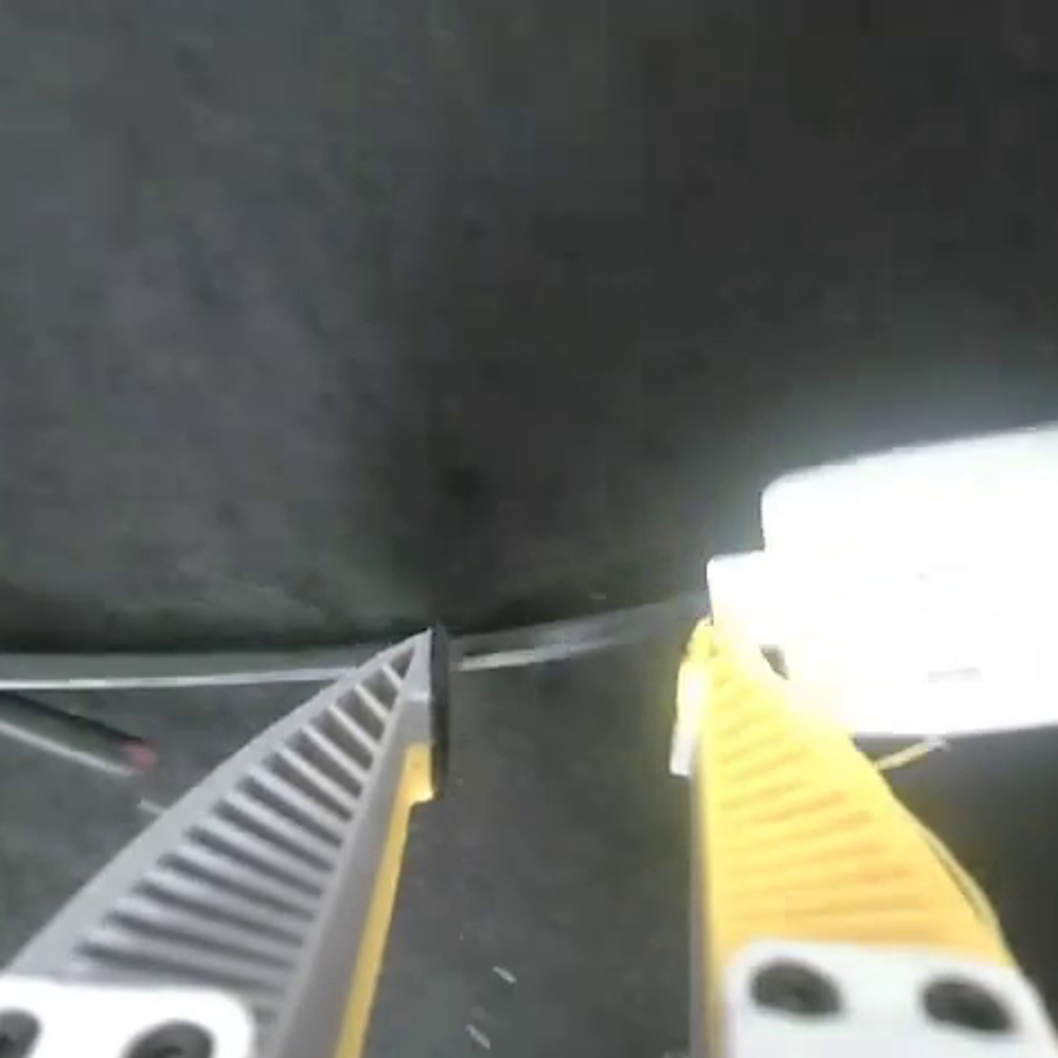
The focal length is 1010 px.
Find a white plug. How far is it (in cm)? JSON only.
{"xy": [1021, 587], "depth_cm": 11.2}
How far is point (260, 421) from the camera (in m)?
0.123
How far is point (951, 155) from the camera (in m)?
0.115
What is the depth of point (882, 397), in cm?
12.3
